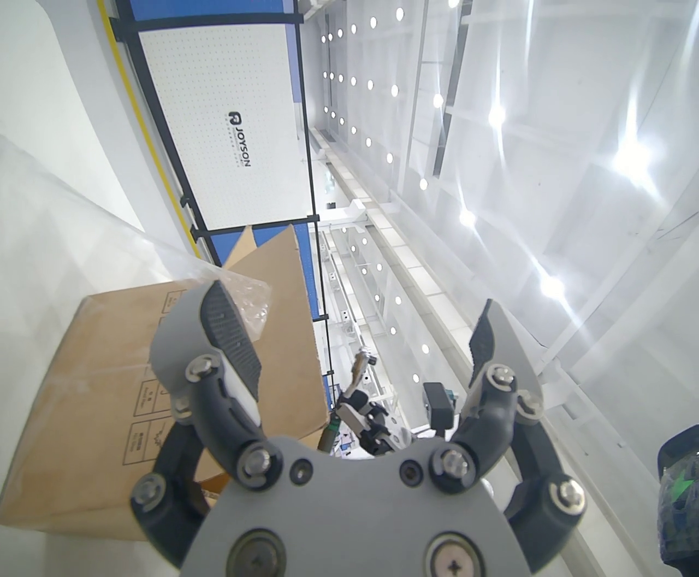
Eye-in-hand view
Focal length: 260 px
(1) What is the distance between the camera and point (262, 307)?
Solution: I'd estimate 9.2in.
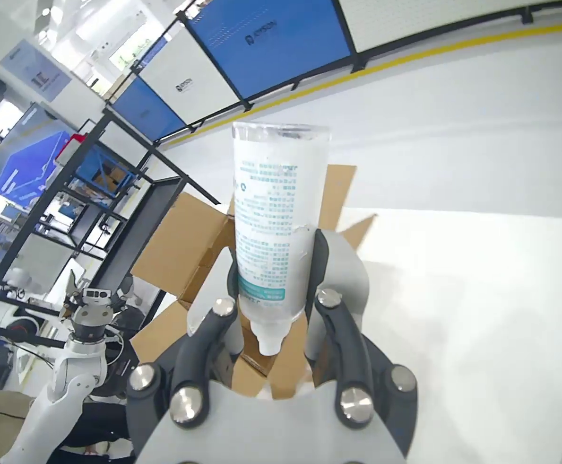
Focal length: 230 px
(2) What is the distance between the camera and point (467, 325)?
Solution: I'd estimate 13.4in.
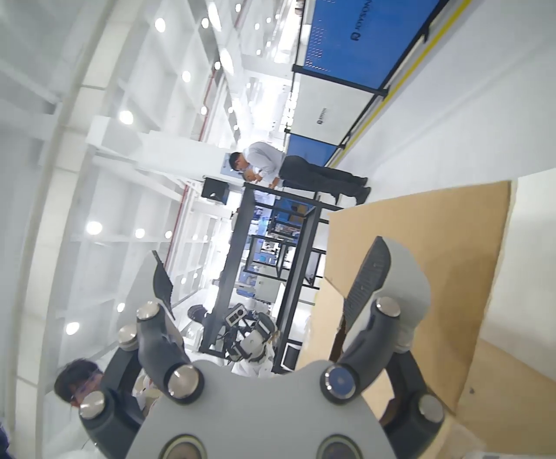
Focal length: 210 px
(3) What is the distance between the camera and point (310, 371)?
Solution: I'd estimate 2.6in.
